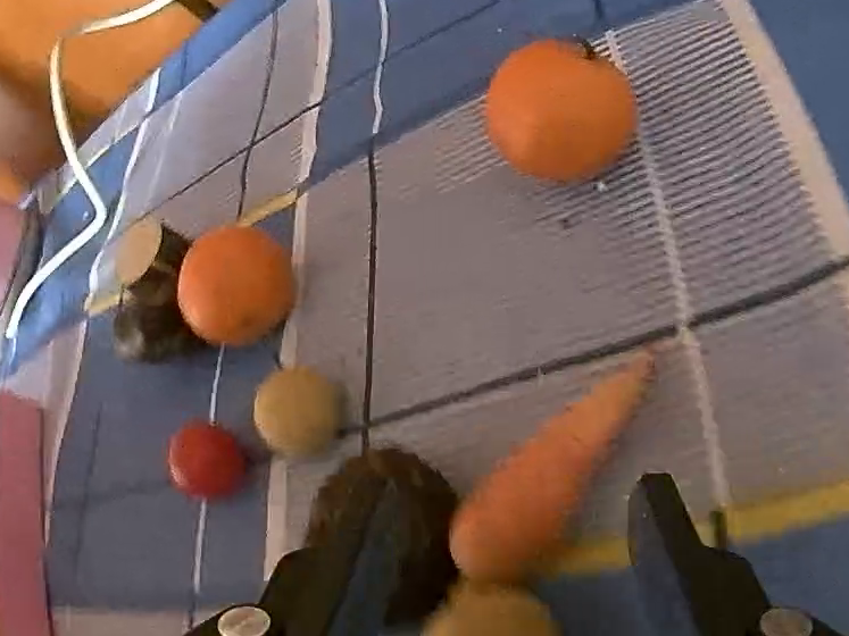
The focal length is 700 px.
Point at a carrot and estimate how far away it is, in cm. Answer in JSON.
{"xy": [524, 503], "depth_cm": 13.8}
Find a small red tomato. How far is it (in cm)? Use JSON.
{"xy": [208, 462], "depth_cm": 20.1}
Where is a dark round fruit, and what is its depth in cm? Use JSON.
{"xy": [429, 498], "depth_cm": 15.1}
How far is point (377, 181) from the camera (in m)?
0.239
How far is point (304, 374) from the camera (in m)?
0.191
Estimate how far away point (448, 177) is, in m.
0.219
